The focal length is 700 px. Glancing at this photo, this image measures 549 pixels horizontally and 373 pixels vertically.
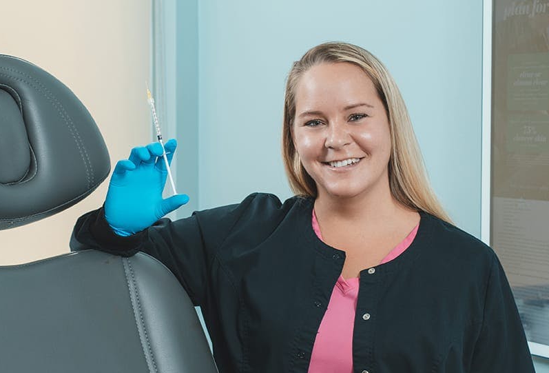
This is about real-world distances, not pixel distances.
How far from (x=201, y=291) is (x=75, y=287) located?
40 centimetres

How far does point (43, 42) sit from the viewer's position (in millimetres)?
1841

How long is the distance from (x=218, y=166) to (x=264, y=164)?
0.58 ft

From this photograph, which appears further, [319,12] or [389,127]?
[319,12]

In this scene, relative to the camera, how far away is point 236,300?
128cm

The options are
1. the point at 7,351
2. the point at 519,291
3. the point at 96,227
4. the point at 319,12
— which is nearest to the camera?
the point at 7,351

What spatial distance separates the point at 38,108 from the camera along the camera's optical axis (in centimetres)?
93

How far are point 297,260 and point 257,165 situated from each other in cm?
81

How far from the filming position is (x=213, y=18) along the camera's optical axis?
6.94ft

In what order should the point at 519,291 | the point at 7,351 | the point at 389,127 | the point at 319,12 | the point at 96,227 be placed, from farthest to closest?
1. the point at 319,12
2. the point at 519,291
3. the point at 389,127
4. the point at 96,227
5. the point at 7,351

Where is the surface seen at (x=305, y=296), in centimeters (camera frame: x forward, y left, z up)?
(123, -5, -19)

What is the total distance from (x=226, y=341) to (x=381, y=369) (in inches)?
11.8

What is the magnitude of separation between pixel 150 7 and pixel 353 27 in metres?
0.66

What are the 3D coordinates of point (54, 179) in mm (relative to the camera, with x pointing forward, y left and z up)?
(942, 296, 9)

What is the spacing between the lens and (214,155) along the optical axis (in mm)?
2149

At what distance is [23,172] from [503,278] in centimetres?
82

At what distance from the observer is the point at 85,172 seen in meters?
0.97

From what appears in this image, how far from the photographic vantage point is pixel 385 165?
1287 millimetres

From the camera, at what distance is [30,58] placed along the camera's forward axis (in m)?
1.81

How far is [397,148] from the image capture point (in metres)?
1.31

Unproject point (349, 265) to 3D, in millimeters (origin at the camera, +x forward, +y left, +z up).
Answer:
(1258, -136, -142)

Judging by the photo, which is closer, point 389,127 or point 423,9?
point 389,127
